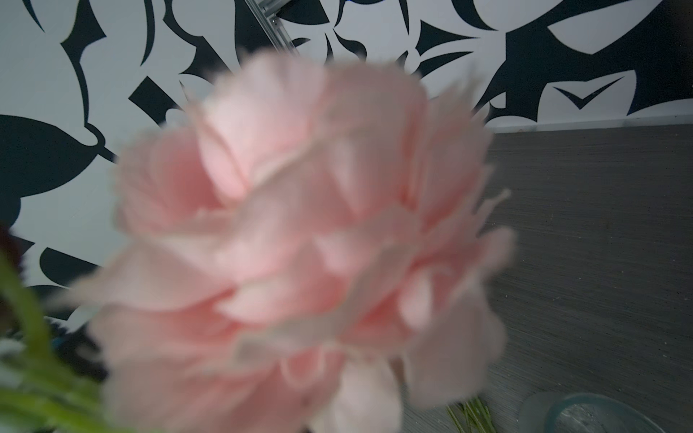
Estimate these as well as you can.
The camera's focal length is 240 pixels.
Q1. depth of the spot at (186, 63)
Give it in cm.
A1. Estimated at 52.8cm.

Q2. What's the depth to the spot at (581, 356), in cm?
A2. 31.2cm, roughly.

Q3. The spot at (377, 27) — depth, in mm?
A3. The spot at (377, 27) sits about 524mm away.

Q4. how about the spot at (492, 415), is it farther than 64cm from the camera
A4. No

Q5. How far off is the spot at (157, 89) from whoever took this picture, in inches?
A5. Close to 19.7in.

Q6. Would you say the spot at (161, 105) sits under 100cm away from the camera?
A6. Yes

